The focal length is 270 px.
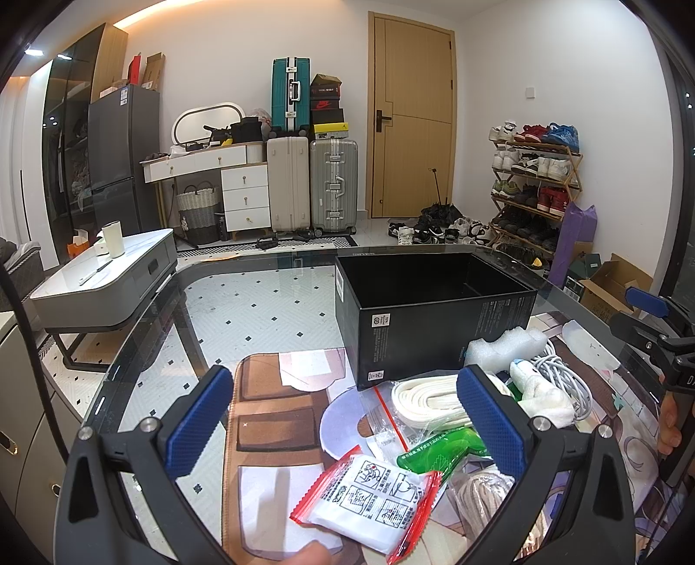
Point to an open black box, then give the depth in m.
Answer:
(434, 313), 0.188 m

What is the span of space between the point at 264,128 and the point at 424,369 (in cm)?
203.4

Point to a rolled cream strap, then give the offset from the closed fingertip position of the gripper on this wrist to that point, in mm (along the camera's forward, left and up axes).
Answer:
(427, 398), offset (38, -57, -42)

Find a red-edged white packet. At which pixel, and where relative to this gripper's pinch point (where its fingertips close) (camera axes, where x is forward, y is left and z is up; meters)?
(369, 500), offset (-0.024, -0.013, -0.075)

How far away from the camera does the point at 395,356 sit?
19.8cm

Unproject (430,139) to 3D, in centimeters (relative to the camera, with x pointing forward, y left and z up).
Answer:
(218.5, -81.6, 143.1)

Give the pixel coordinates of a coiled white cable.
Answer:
[568,378]

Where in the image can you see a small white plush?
(543, 391)

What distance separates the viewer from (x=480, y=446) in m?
0.135

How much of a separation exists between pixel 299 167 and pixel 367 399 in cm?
181.8

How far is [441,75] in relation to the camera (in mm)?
1860

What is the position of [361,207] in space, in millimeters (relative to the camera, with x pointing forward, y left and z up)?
(2430, -149, 764)

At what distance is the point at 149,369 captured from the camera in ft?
0.779

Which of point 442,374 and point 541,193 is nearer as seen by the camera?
point 442,374

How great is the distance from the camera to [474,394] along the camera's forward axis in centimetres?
8.8

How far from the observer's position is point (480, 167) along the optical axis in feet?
6.581

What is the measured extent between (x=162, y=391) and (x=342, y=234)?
1.871 metres

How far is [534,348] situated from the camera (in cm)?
20.2

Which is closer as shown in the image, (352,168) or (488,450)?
(488,450)

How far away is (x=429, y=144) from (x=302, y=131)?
4.173ft

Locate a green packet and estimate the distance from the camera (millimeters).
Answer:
[438, 451], 141 millimeters

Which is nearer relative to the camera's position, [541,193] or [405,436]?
[405,436]

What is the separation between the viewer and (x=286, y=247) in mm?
1762
